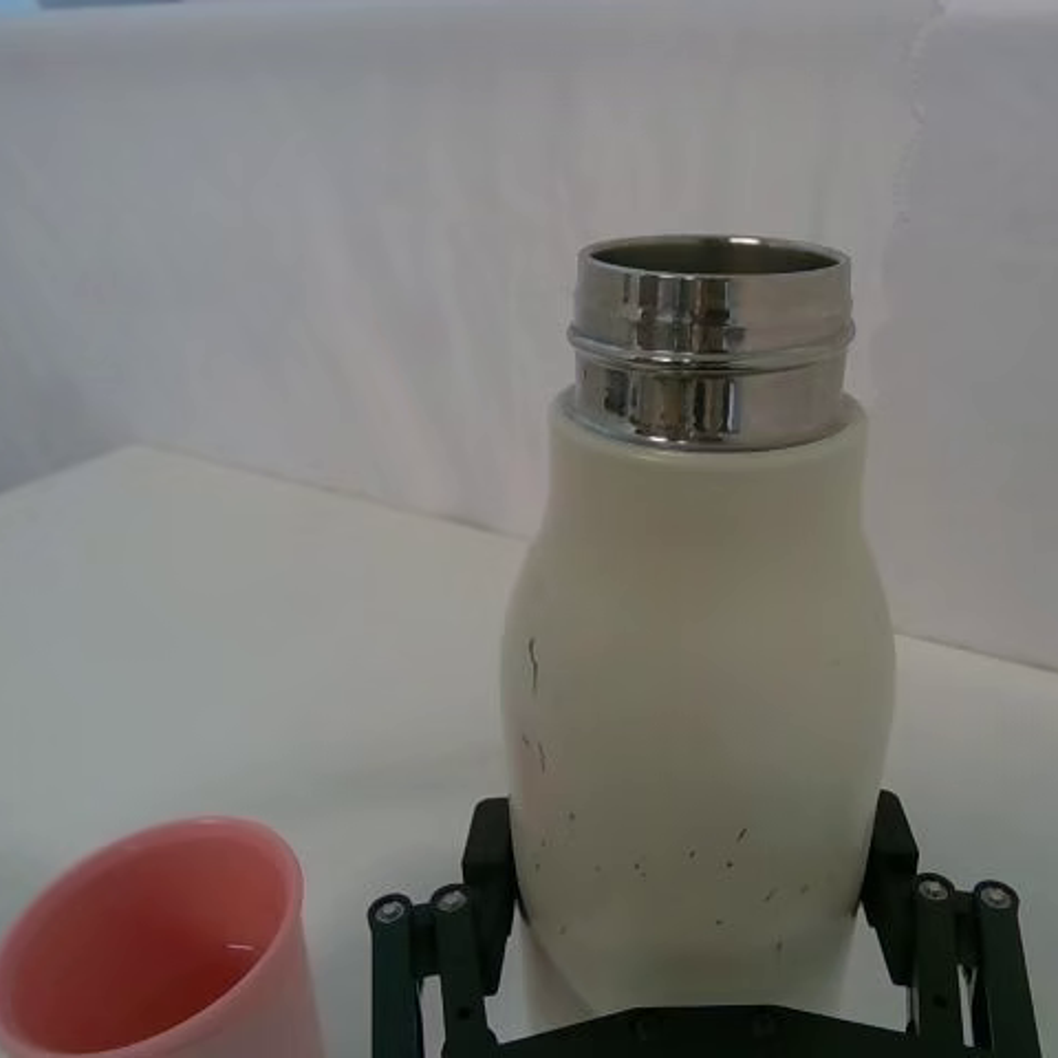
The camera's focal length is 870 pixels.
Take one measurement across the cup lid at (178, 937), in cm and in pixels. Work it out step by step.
Actual span ~ 6.8 cm
Opposite edges: (3, 937), (305, 937)
Apparent span = 305 - 3 = 302 px
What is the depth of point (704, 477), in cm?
11.1
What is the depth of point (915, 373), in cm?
38.8
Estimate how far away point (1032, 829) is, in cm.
33.9
